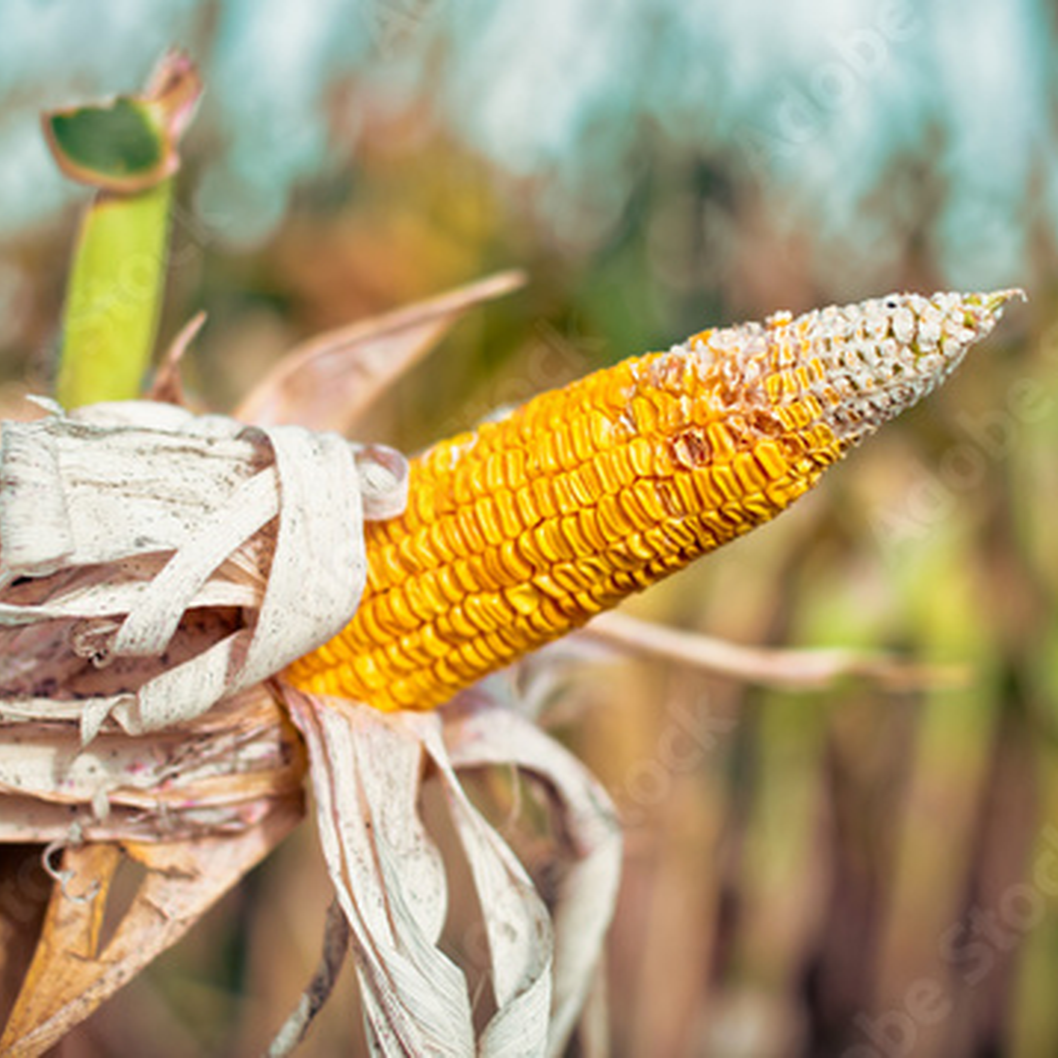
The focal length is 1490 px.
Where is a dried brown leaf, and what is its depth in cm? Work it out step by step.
Pixel: (766, 660)
Opposite edges: (580, 633), (961, 681)
Span in pixels = √((961 - 580)² + (681 - 633)²) = 384 px
Physical span ≈ 9.9 cm
Depth = focal length × physical span / span in pixels = 1490 × 9.9 / 384 = 38.4 cm
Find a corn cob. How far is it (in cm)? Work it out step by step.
Pixel: (625, 486)
Opposite edges: (288, 675), (1015, 291)
Span in pixels = √((1015 - 288)² + (675 - 291)²) = 822 px
Physical span ≈ 15.1 cm
Depth = focal length × physical span / span in pixels = 1490 × 15.1 / 822 = 27.4 cm
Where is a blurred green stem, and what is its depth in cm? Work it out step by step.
Pixel: (113, 297)
Opposite edges: (90, 403), (137, 193)
Span in pixels = √((137 - 90)² + (403 - 193)²) = 215 px
Physical span ≈ 4.8 cm
Depth = focal length × physical span / span in pixels = 1490 × 4.8 / 215 = 33.3 cm
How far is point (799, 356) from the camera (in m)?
0.257
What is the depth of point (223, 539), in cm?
27.4
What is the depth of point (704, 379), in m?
0.265
